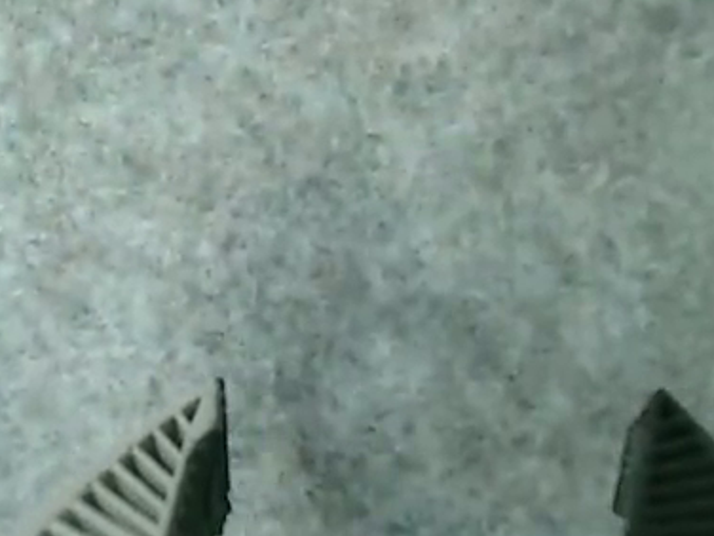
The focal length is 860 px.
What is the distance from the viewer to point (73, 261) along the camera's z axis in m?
0.129

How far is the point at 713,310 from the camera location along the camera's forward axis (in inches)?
4.77

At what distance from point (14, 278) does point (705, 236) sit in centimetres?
10.1

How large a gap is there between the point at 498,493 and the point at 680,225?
0.150 ft

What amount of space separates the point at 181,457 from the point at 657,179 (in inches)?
2.95

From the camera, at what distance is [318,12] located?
125 mm

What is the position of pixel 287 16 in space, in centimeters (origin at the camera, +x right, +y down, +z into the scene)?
(-1.0, -3.6, 12.6)

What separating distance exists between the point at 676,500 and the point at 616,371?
0.088ft

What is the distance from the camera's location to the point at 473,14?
124mm

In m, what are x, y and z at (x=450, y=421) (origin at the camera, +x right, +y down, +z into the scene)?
(0.014, 0.022, 0.125)

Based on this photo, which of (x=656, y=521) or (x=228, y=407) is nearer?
(x=656, y=521)

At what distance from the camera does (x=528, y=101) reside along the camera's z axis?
0.123 m

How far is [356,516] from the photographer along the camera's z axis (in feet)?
0.414

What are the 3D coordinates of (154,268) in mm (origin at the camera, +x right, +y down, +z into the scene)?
(-30, 0, 128)

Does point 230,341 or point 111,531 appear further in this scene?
point 230,341

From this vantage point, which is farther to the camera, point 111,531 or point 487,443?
point 487,443

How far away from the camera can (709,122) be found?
0.121m

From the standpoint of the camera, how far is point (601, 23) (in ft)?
0.401

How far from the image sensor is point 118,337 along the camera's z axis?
128 millimetres

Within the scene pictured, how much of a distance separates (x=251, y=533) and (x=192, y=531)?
1.16 inches
